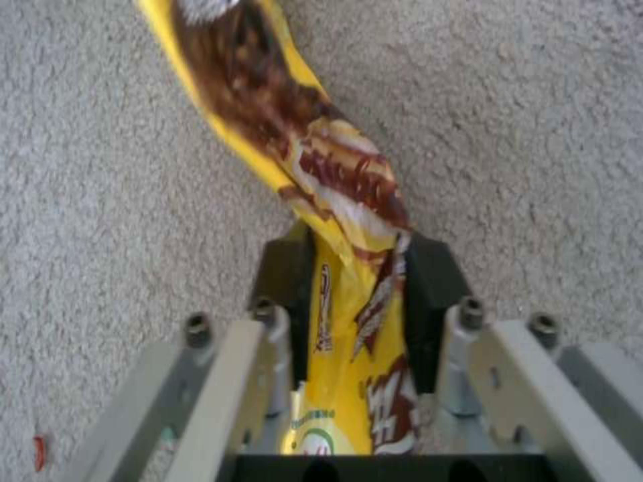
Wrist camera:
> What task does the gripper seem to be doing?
It seems to be picking up a piece of packaging from the carpet.
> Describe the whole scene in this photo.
A gripper with metal arms and black finger pads is holding a crumpled yellow and brown wrapper. Behind it is a greyish carpet, with a small red scrap lying near the lower left.
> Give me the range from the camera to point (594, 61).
4.9 inches
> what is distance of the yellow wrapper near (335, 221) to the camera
4.4 inches
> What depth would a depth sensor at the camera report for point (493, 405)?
2.9 inches
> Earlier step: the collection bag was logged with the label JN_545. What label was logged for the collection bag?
The collection bag was logged with the label JN_545.
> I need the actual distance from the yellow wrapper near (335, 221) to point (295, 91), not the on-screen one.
1.5 inches
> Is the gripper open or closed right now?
Closed on an object
